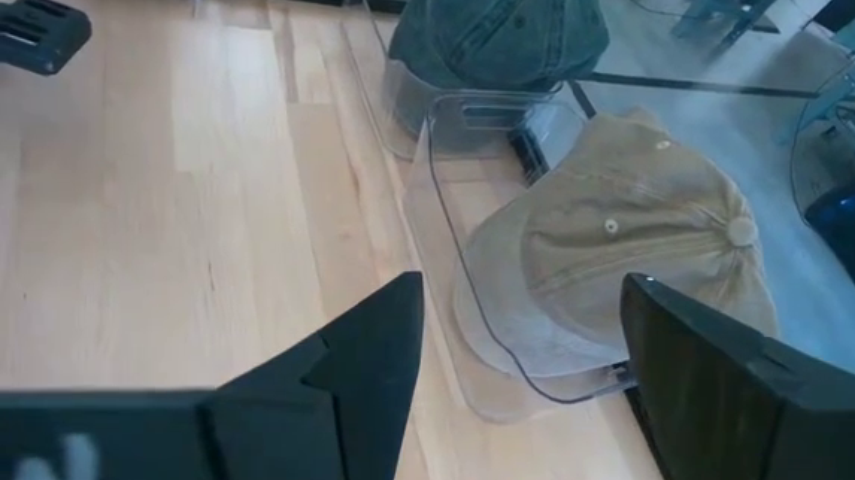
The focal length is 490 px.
Q: Which side is the cap at 502,29 on compared to the tan hat in the image, right or left?
A: left
Q: Considering only the vertical axis of the image, is the tan hat down or up from the cap at 502,29?
A: down
Q: Moving 0.38 m along the pointing direction, do the gripper's fingertips undershoot the tan hat? (Y/N)
A: N
